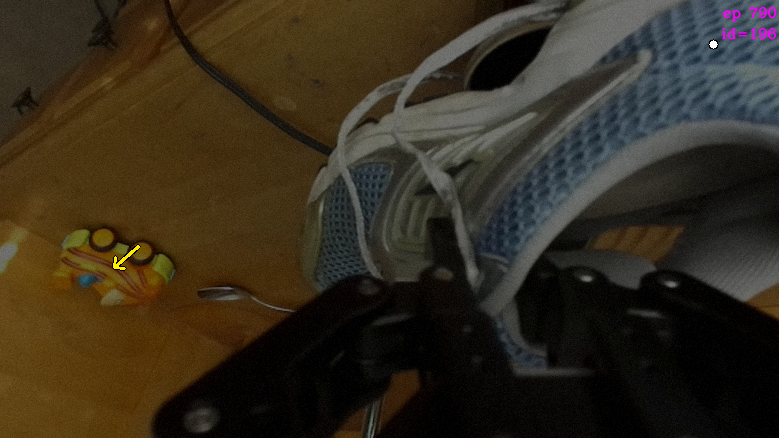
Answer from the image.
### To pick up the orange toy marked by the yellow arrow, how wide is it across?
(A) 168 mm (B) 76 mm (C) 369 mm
B

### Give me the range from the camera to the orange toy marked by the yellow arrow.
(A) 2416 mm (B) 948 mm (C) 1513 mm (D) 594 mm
D

